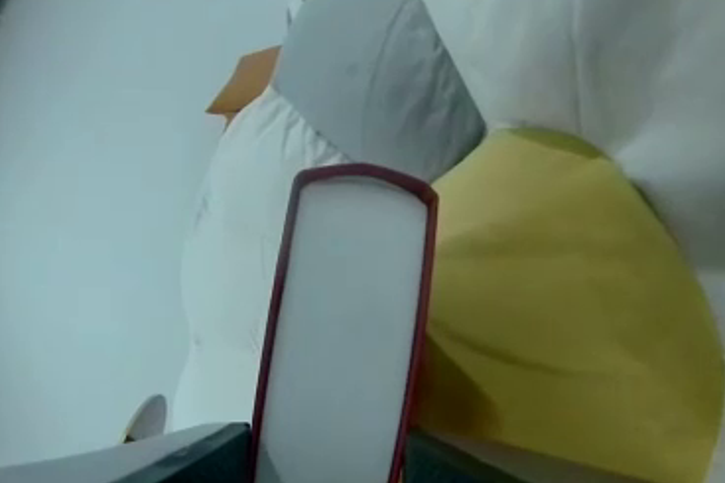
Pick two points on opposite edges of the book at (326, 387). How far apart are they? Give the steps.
Real span ≈ 4.9 cm
Edges: (259, 376), (411, 401)
Span in pixels = √((411 - 259)² + (401 - 376)²) = 154 px
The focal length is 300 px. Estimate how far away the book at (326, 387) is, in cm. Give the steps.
Depth = focal length × real span / span in pixels = 300 × 4.9 / 154 = 9.5 cm
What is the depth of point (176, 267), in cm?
136.2
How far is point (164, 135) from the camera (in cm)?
124.0
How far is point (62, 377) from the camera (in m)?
1.40
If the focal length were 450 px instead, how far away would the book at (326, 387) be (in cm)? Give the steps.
Depth = focal length × real span / span in pixels = 450 × 4.9 / 154 = 14.3 cm
